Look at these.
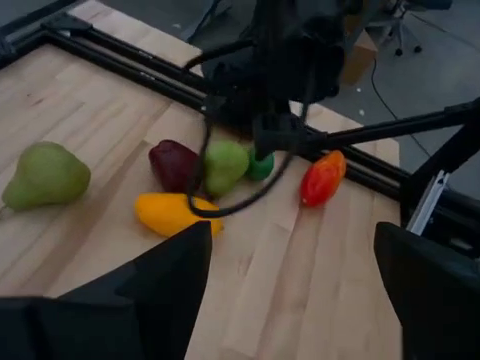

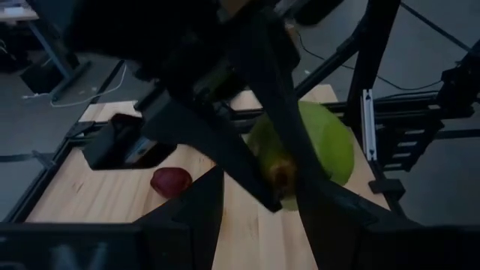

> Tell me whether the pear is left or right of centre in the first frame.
left
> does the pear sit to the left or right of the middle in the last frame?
right
